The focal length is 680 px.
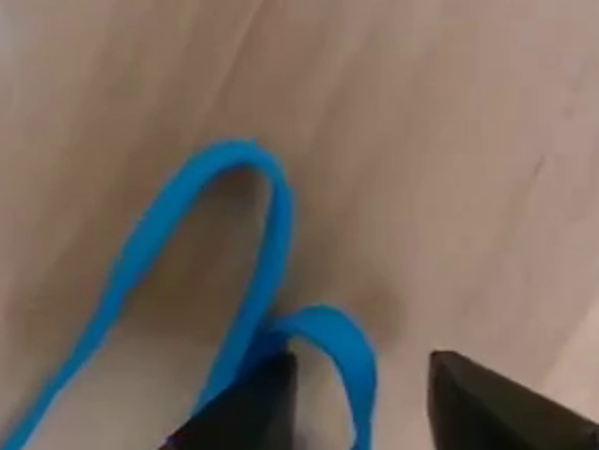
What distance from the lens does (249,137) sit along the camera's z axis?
95 mm

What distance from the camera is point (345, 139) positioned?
9.9cm

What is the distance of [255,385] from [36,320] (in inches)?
1.30

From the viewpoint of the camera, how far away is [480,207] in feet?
0.362

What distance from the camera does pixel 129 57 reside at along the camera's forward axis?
0.086 metres

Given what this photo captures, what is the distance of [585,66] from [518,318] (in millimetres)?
44

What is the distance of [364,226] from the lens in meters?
0.105

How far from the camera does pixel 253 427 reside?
2.97 inches

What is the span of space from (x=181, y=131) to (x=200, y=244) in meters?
0.017

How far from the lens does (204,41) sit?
0.290 feet

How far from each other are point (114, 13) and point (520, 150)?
0.209 ft

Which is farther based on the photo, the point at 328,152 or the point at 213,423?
the point at 328,152

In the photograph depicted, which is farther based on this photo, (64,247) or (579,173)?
(579,173)

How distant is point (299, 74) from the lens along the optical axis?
0.094 m

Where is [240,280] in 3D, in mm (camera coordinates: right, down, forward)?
(-9, 8, 102)

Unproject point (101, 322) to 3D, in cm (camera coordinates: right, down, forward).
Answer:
(-2.8, 1.4, 9.6)

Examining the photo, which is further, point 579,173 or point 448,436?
point 579,173
